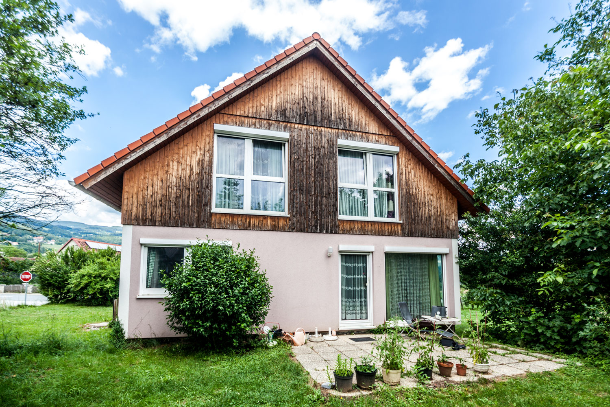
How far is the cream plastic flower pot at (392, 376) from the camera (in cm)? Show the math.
Opposite edges: (382, 376), (400, 376)
True span ≈ 27.2 cm
Span in pixels = 400 - 382 = 18 px
Focal length ≈ 330 px
Depth = focal length × true span / span in pixels = 330 × 27.2 / 18 = 498.7 cm
